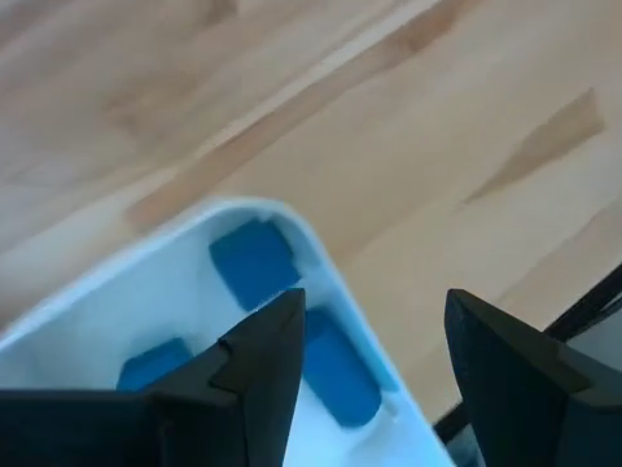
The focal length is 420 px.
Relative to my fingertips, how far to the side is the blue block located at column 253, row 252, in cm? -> Roughly 5.1 centimetres to the left for the blue block located at column 253, row 252.
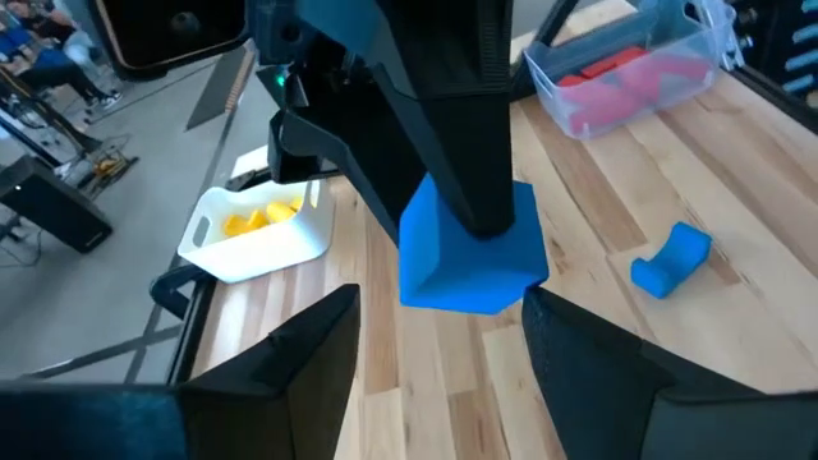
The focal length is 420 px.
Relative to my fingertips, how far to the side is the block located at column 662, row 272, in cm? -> Roughly 19.6 centimetres to the right for the block located at column 662, row 272.
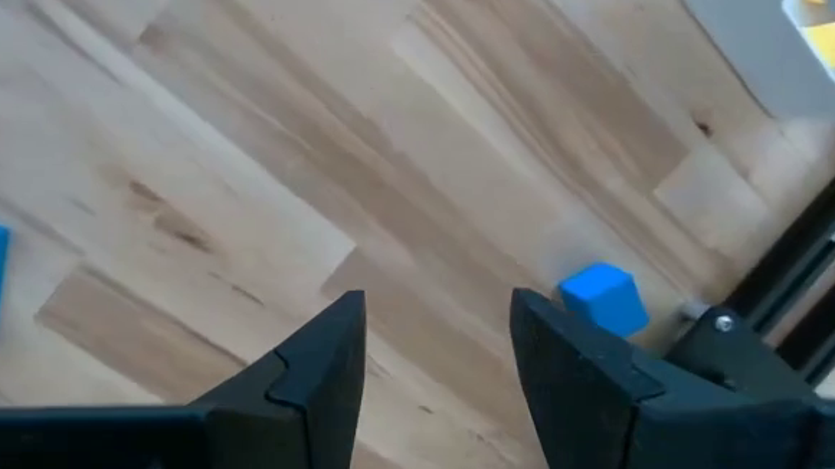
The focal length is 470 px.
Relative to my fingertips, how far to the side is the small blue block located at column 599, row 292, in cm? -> Roughly 9.7 centimetres to the right for the small blue block located at column 599, row 292.
